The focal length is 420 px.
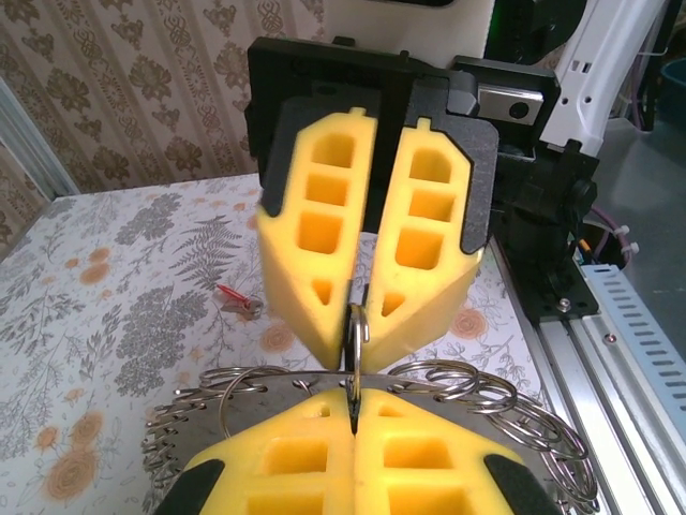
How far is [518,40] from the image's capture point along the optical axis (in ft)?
0.666

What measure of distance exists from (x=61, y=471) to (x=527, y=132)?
0.464m

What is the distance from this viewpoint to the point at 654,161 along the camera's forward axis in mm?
594

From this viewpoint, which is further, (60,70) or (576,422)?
(60,70)

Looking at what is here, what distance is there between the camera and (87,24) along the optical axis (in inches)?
23.78

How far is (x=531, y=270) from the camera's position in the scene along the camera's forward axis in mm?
463

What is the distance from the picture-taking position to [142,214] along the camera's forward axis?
0.668m

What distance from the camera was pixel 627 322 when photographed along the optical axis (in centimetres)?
41.3

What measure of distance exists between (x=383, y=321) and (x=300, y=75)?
0.081 m

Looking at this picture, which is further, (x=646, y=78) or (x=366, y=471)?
(x=646, y=78)

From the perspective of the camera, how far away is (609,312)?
423 millimetres

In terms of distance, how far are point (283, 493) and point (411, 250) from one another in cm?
6.3

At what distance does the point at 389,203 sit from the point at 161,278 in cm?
51.7

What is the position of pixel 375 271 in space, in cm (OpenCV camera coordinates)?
(0.7, 0.3, 9.6)

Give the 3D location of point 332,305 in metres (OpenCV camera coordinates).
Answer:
(-0.003, 0.010, 0.093)

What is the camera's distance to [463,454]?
0.065 meters

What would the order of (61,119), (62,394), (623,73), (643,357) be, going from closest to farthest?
(623,73)
(643,357)
(62,394)
(61,119)

